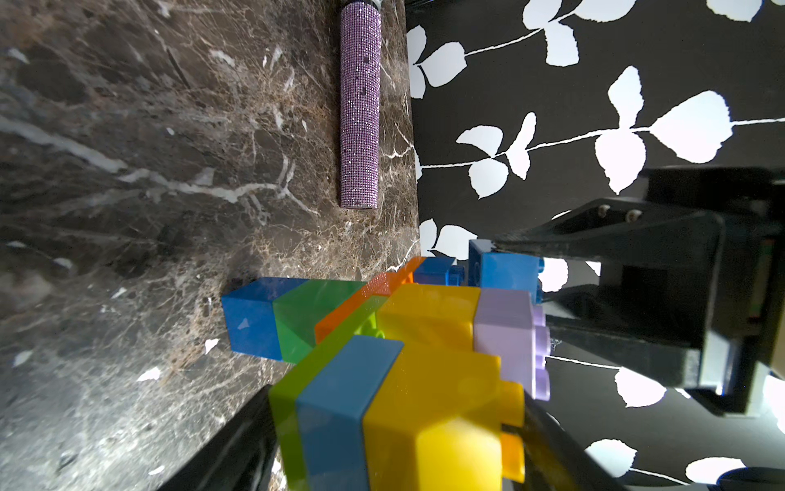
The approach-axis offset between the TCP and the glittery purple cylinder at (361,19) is 25.8 cm.
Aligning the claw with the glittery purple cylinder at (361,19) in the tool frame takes 2.3 cm left and 14.4 cm up.
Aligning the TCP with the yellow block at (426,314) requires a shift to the right.
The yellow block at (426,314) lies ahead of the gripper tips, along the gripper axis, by 1.7 cm.
